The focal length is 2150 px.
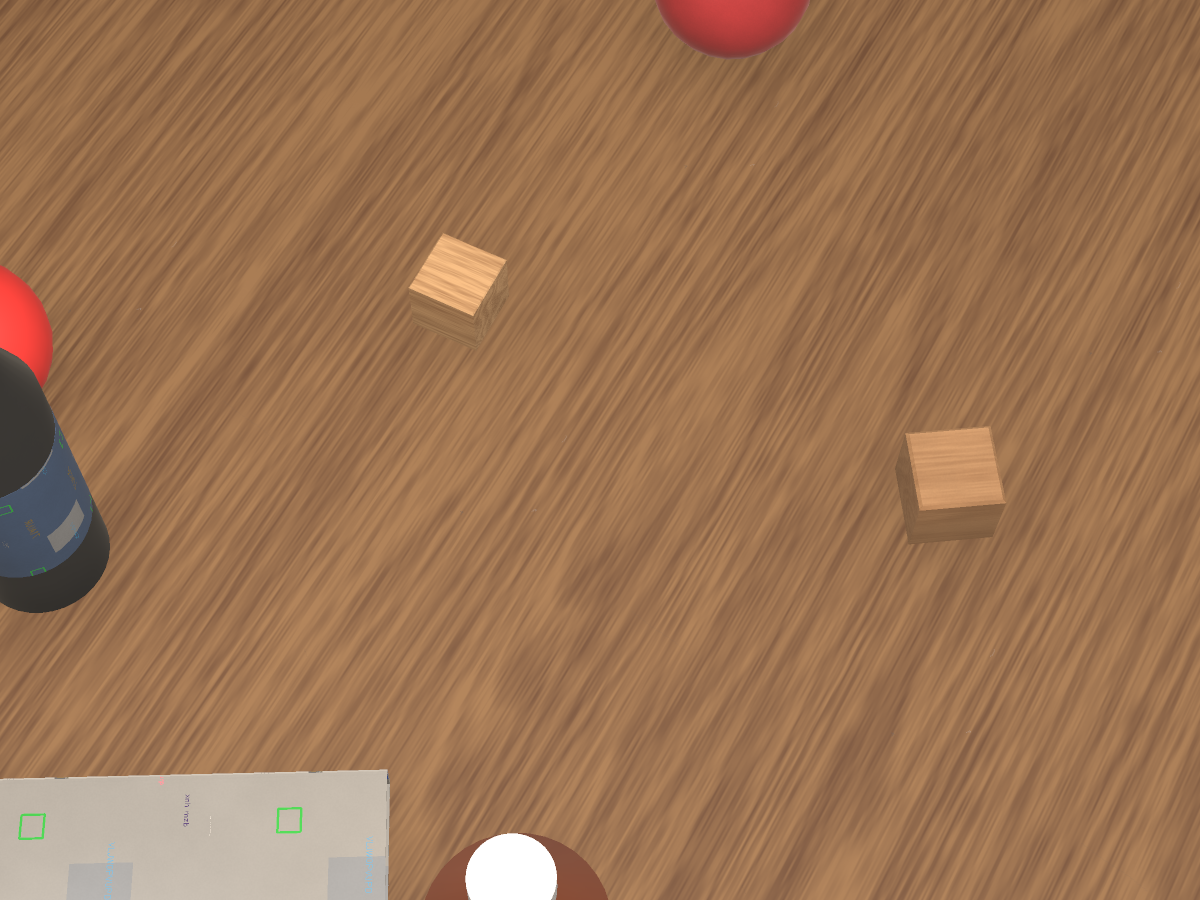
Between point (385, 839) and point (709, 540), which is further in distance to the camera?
point (709, 540)

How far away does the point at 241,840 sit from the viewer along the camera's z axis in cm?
90.5

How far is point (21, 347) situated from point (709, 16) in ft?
1.204

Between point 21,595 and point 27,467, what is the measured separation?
0.355 ft

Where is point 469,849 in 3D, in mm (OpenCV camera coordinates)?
(-47, 143, 768)

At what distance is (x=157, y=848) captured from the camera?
90.3 centimetres

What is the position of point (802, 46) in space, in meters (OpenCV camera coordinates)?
(0.105, -0.209, 1.114)

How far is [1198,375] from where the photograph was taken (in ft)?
3.372

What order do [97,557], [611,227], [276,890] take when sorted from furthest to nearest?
[611,227], [97,557], [276,890]

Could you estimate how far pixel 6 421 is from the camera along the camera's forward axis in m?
0.839

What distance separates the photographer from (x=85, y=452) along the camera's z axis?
39.54 inches

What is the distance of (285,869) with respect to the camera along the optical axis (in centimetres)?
89.9

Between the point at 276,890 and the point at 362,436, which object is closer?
the point at 276,890

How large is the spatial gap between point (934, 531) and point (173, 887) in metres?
0.368

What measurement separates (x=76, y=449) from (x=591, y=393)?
0.242 meters

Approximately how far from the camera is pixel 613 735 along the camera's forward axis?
0.944 metres

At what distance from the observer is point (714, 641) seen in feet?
3.163
